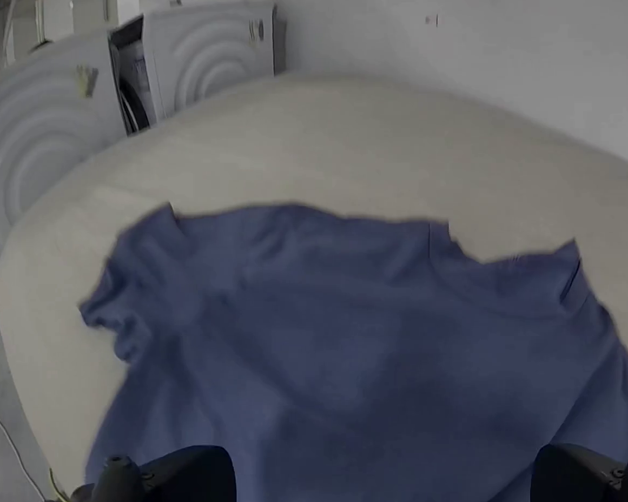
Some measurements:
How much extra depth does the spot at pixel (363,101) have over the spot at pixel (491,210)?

approx. 36.4 cm

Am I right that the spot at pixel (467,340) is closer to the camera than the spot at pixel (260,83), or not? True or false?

true

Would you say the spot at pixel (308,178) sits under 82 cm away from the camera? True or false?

true

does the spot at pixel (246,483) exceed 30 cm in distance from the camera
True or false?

false

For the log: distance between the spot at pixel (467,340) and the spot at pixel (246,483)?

approx. 16.7 cm

